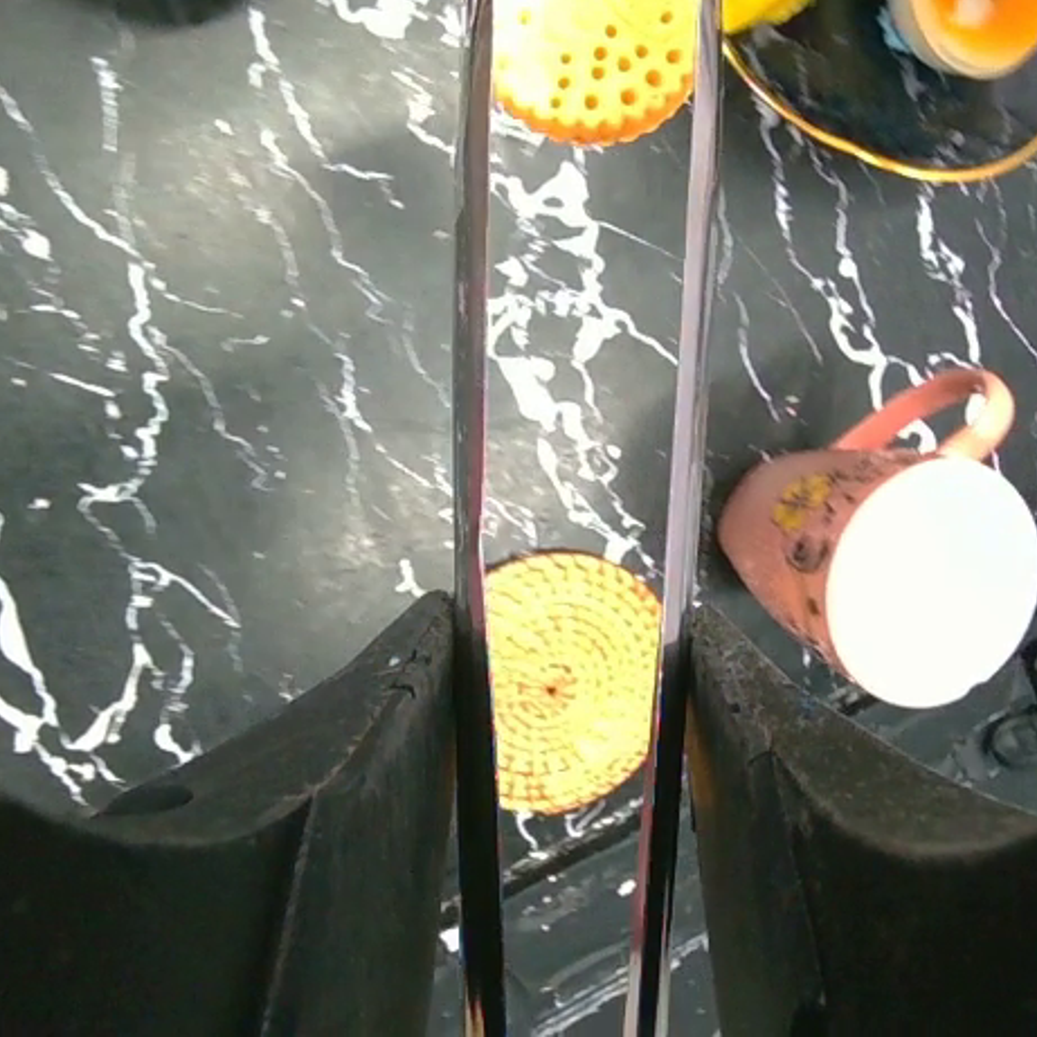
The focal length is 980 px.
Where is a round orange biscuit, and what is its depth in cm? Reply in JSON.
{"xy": [594, 50], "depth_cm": 14.4}
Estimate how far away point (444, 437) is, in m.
0.35
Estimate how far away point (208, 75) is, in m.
0.31
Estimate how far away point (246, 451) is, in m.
0.33
